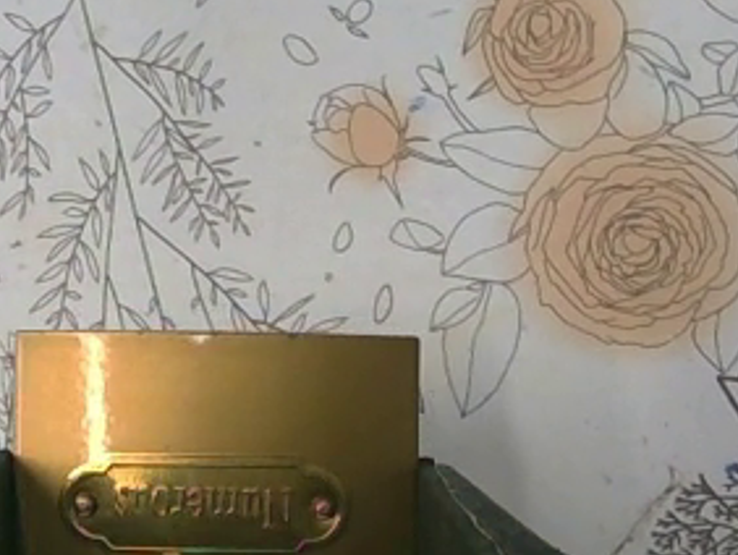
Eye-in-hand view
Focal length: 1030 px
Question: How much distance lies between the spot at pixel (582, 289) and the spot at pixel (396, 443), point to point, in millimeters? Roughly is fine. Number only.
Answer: 71

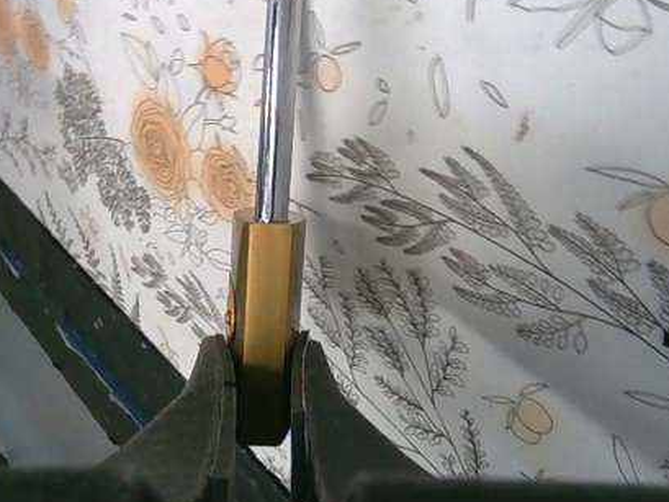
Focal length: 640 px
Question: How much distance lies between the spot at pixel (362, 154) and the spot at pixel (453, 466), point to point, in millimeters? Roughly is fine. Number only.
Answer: 91

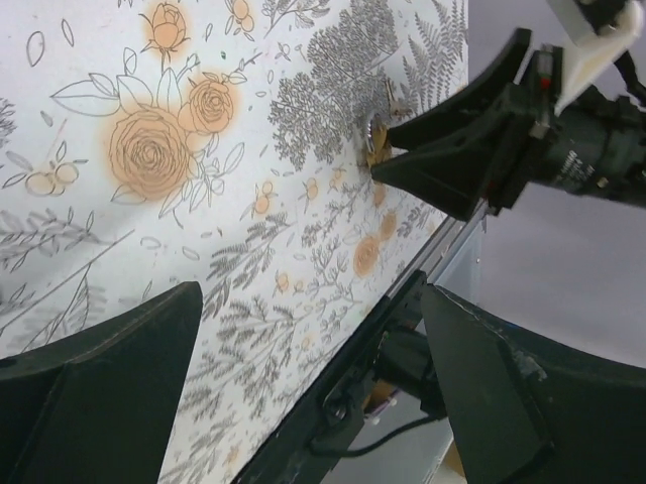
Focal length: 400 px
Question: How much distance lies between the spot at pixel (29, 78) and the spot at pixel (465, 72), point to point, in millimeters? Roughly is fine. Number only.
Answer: 411

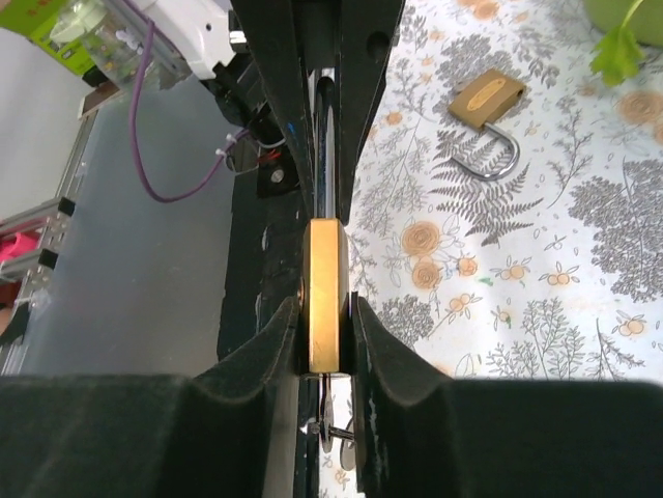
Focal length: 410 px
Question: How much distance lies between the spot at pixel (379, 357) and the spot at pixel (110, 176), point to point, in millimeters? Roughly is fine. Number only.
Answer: 794

